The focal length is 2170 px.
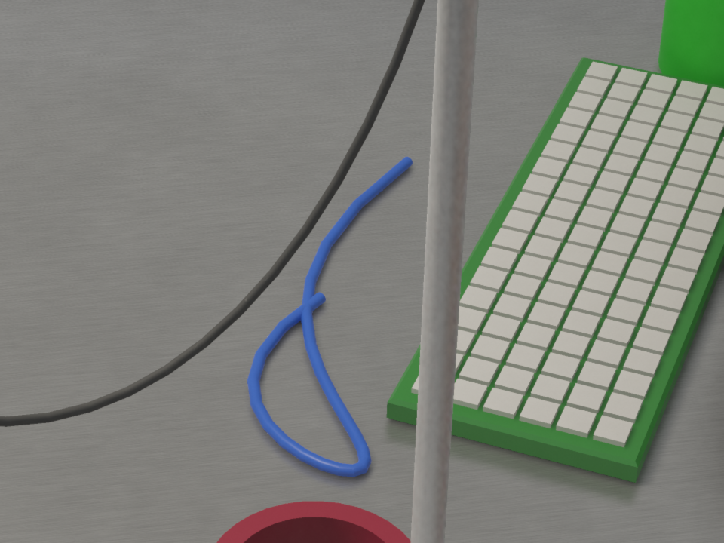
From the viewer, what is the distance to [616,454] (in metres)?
1.06

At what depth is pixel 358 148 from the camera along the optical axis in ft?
2.28

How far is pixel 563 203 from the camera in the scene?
4.027 ft

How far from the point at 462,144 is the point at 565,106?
612 mm

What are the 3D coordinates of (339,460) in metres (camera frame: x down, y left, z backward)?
(0.094, 0.011, -1.076)

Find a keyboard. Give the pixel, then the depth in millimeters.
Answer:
[591,274], 1174 millimeters

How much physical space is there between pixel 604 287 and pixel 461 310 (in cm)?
8.0

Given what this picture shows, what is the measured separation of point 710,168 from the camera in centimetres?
125.9

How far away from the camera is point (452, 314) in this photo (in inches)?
29.67

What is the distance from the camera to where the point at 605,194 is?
1.24 meters

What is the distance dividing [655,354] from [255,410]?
0.688 ft

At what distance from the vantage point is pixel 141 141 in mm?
1298

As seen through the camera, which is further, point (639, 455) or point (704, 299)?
point (704, 299)

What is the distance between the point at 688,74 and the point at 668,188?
13.2cm

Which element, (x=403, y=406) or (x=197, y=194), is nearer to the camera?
(x=403, y=406)

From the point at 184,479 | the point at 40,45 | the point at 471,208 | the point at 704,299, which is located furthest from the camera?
the point at 40,45

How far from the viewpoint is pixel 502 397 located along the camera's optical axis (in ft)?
3.58

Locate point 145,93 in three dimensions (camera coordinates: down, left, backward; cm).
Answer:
(-11.0, 13.3, -134.1)
